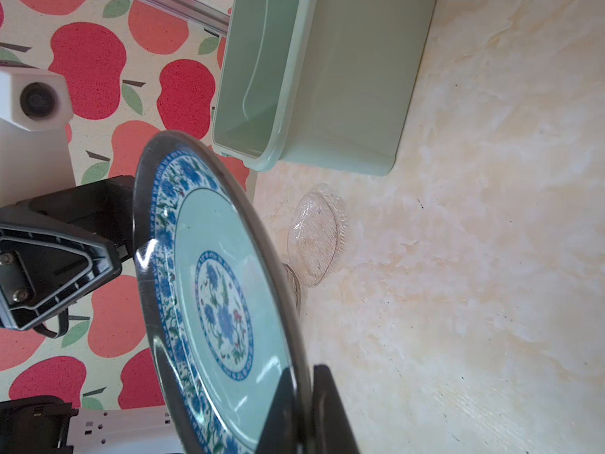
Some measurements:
Which is the more distant of the point at (x=431, y=414) and the point at (x=189, y=375)?
=> point at (x=431, y=414)
is the camera less than 0.7 m away from the point at (x=445, y=126)
Return a boolean.
=> True
As seen in the photo, which lies farther from the camera: the point at (x=221, y=114) or the point at (x=392, y=37)?
=> point at (x=221, y=114)
what depth is the point at (x=516, y=398) at
Give it in meters.
=> 0.280
Please report the distance between the lens and the point at (x=441, y=1). Give it in meters.
=> 0.365
